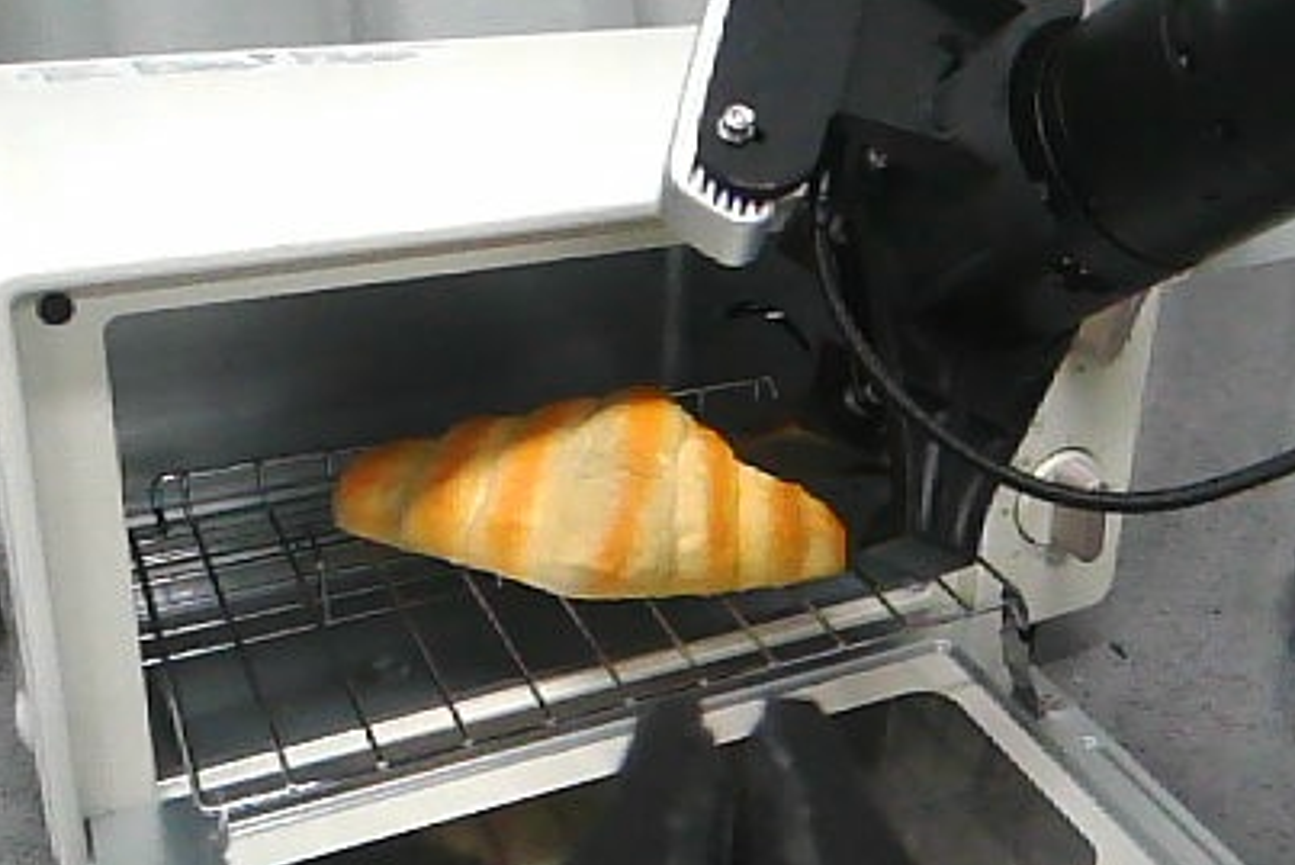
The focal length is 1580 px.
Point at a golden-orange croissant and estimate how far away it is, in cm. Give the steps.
Pixel: (586, 500)
Opposite edges: (335, 493), (808, 493)
Size in pixels = 808 - 335 = 473 px
Physical size: about 14.5 cm
Depth = focal length * physical size / size in pixels = 1580 * 14.5 / 473 = 48.4 cm
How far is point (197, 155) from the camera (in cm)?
43.8
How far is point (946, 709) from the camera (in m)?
0.51
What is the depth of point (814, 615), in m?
0.53
